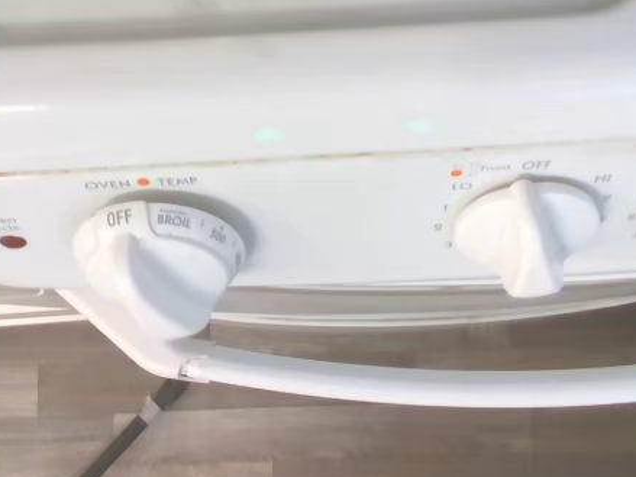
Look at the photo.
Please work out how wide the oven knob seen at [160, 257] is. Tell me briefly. Something like 0.054 m.
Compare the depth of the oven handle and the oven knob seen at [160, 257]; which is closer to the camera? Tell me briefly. The oven knob, by the look of it.
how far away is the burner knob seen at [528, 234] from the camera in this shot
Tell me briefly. 0.286 m, roughly.
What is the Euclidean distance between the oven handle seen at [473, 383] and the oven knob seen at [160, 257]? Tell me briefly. Just about 0.170 m.
